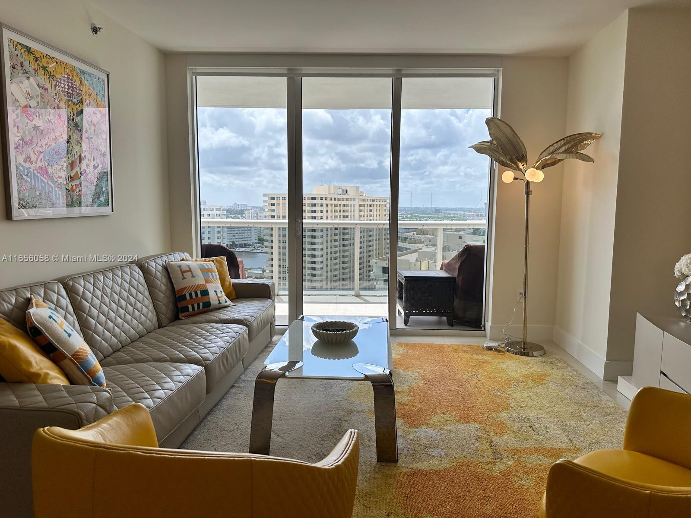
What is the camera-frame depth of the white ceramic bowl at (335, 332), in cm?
274.8
